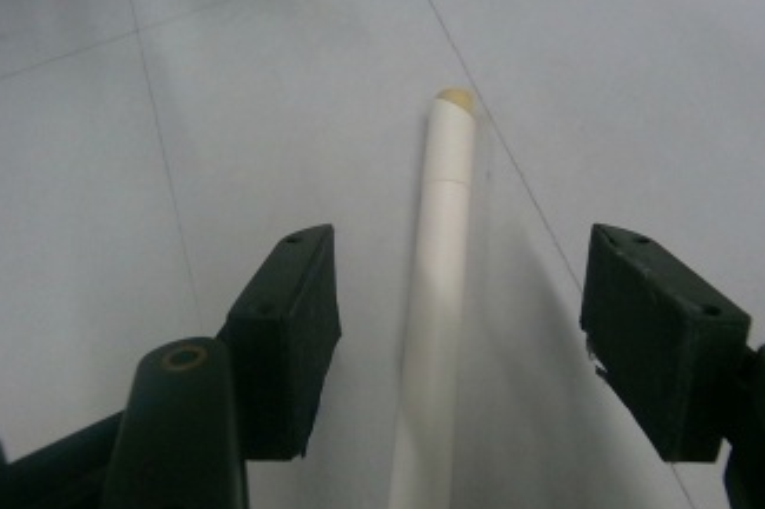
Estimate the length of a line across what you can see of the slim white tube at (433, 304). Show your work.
True size ≈ 1.2 cm
Endpoints: (410, 302), (462, 307)
Apparent size = √((462 − 410)² + (307 − 302)²) = 52 px
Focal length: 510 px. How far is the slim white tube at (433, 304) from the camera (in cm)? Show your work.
Depth = focal length × true size ÷ apparent size = 510 × 1.2 ÷ 52 = 11.8 cm
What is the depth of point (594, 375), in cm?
11.8
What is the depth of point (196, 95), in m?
0.155
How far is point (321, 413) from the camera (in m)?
0.120
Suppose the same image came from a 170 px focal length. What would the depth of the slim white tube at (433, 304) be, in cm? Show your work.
Depth = focal length × true size ÷ apparent size = 170 × 1.2 ÷ 52 = 3.9 cm
